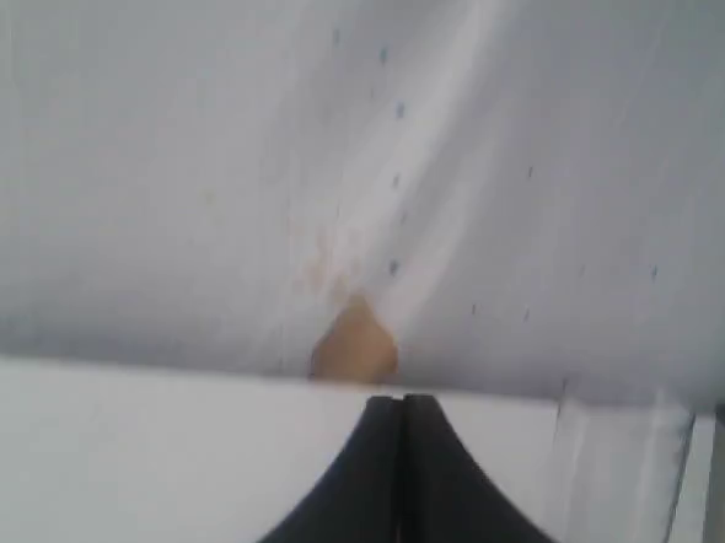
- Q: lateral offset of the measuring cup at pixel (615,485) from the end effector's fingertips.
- 13.7 centimetres right
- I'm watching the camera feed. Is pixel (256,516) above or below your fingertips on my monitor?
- below
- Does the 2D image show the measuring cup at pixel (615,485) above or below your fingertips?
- below
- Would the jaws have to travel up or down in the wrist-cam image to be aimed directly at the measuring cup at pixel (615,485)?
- down
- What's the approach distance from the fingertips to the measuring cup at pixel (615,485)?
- 20.8 centimetres
